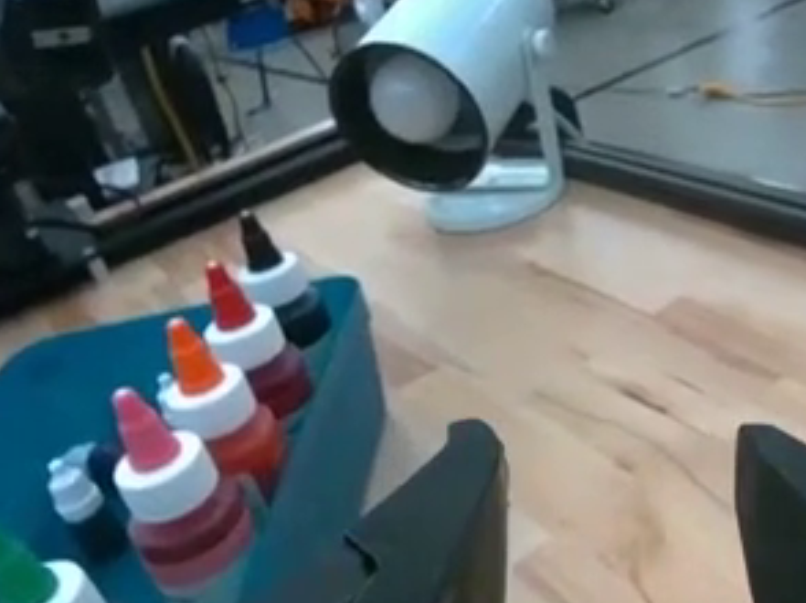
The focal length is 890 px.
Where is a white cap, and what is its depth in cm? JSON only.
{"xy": [171, 489], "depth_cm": 26.6}
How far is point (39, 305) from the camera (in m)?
0.686
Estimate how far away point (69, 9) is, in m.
0.538
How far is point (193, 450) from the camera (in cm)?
27.1
